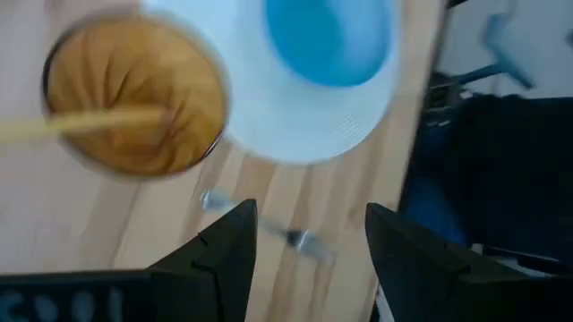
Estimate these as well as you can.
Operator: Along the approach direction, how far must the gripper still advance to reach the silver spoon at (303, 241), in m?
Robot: 0.232
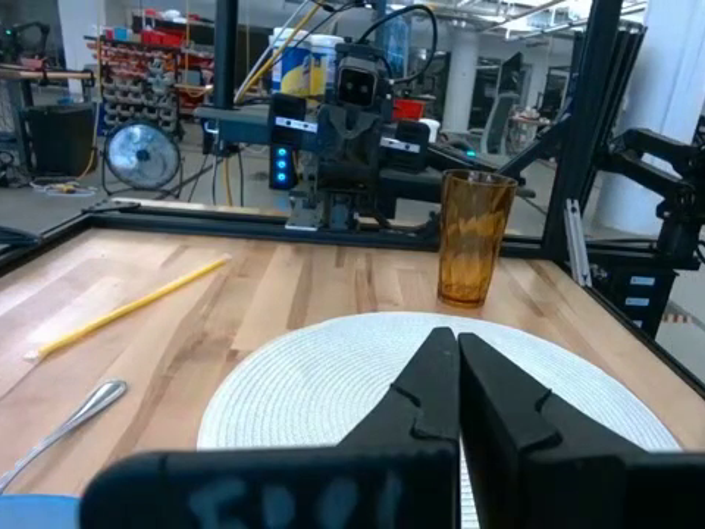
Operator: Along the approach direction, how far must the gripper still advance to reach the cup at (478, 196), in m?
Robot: 0.398
